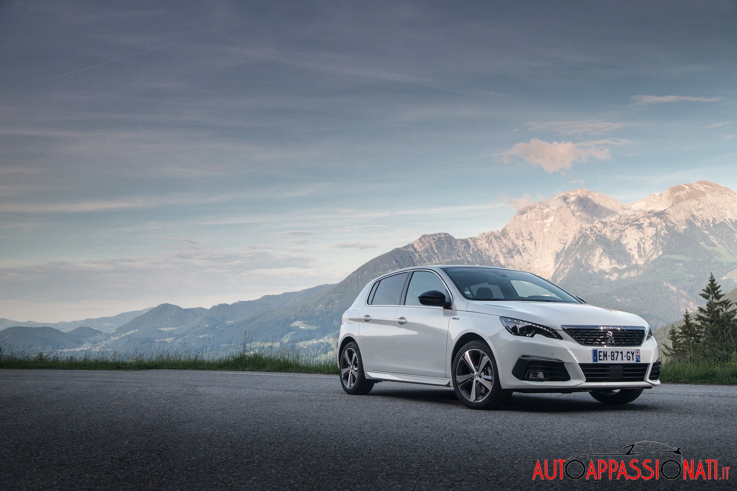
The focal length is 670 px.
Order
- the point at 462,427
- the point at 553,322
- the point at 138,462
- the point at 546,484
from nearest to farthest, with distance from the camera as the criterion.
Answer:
the point at 546,484 < the point at 138,462 < the point at 462,427 < the point at 553,322

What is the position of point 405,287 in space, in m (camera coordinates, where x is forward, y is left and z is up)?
(9.55, -0.53, -0.59)

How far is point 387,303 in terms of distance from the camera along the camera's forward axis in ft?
32.1

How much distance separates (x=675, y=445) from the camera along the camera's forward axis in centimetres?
503

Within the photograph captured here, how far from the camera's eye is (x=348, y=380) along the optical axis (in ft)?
33.4

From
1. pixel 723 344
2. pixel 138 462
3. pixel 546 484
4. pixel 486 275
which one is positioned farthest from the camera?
pixel 723 344

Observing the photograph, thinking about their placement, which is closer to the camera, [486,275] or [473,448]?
[473,448]

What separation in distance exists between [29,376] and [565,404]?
11.5 m

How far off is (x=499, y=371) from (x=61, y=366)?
1603 cm

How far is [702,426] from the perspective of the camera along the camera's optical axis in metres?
6.03

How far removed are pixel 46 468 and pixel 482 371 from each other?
15.1 feet

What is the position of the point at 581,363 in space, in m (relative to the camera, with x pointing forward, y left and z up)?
(7.15, -2.27, -1.26)

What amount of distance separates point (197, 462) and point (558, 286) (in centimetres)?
626

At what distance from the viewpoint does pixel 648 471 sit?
421cm

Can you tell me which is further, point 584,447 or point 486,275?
point 486,275

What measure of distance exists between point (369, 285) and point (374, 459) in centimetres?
613

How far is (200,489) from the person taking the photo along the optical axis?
396 cm

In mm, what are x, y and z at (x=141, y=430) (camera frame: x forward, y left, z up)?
(6215, 2104, -1716)

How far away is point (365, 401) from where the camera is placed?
876 centimetres

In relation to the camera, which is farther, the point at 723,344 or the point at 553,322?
the point at 723,344

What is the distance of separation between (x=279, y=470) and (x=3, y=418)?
437cm

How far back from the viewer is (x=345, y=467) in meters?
4.49

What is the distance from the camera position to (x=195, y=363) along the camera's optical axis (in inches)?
728
